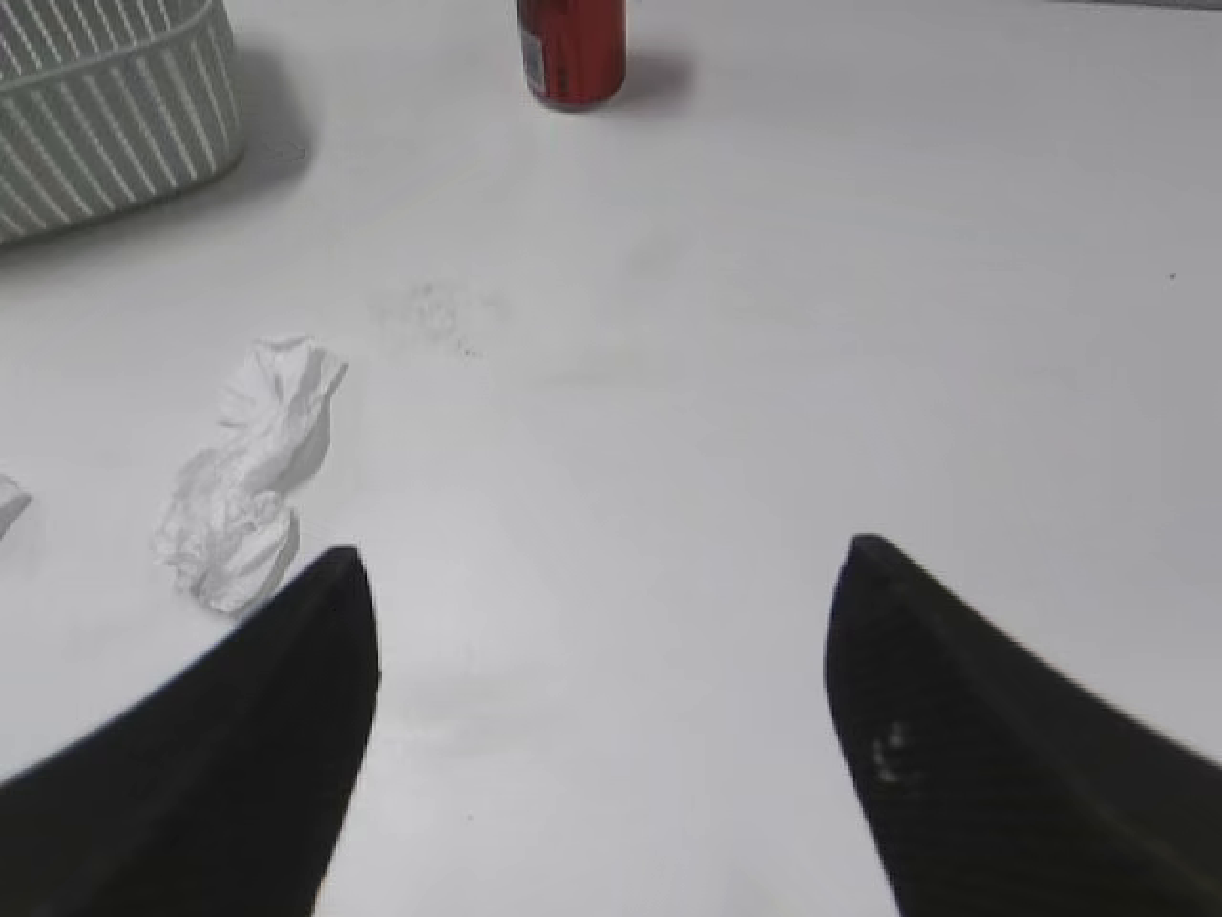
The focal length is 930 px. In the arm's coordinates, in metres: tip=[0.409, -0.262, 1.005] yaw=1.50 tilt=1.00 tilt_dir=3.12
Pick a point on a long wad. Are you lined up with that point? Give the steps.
Long wad: at (241, 480)
Where the gripper would land if it went straight down: (654, 866)
Gap right in the picture ≈ -0.162 m
Gap up in the picture ≈ 0.148 m
Picture right, in the arm's axes = (cos(yaw), sin(yaw)) = (cos(1.50), sin(1.50)) = (0.071, 0.997)
Picture up, in the arm's axes = (-sin(yaw), cos(yaw)) = (-0.997, 0.071)
Move = gap right × picture right + gap up × picture up = -0.162 × (0.071, 0.997) + 0.148 × (-0.997, 0.071) = (-0.159, -0.151) m
New position = tip + move = (0.409, -0.262) + (-0.159, -0.151) = (0.250, -0.413) m
Distance to move = √((-0.159)² + (-0.151)²) = 0.219 m
Lined up (within 0.02 m)? 0.219 ≥ 0.02, so no
